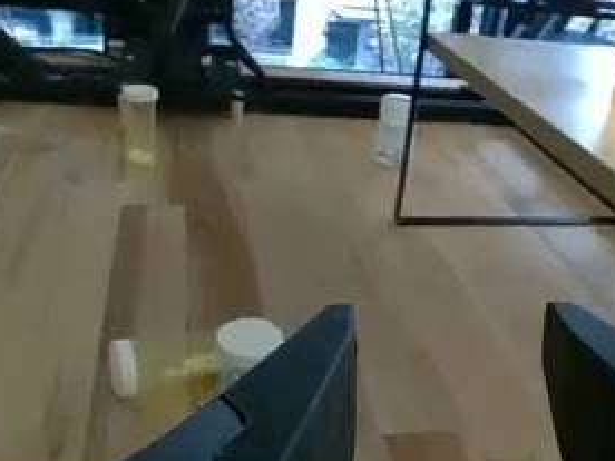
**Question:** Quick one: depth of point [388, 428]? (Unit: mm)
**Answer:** Roughly 346mm.

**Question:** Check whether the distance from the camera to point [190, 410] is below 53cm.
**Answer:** Yes.

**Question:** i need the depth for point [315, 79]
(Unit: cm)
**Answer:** Roughly 79.6cm from the viewpoint.

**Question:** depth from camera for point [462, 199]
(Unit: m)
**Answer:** The depth is 0.596m.

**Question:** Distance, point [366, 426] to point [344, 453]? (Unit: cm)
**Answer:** ~26.6cm

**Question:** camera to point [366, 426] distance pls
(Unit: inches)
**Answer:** It's about 13.6in away.

